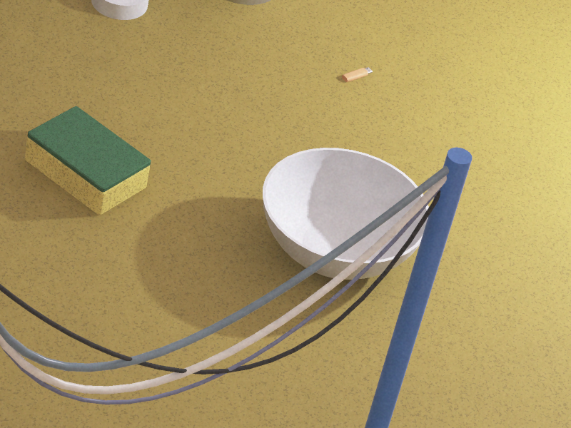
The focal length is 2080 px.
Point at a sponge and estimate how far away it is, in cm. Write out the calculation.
Position in the image: (87, 160)
Edge pixels: (41, 125), (134, 194)
Apparent span = √((134 - 41)² + (194 - 125)²) = 116 px
Real span ≈ 11.2 cm
Depth = focal length × real span / apparent span = 2080 × 11.2 / 116 = 200.8 cm
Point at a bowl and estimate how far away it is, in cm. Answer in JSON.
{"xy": [337, 207], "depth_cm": 203.3}
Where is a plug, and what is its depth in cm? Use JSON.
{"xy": [356, 74], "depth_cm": 220.5}
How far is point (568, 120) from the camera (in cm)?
222.0
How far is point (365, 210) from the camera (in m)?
2.03
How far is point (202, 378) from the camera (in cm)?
184.5
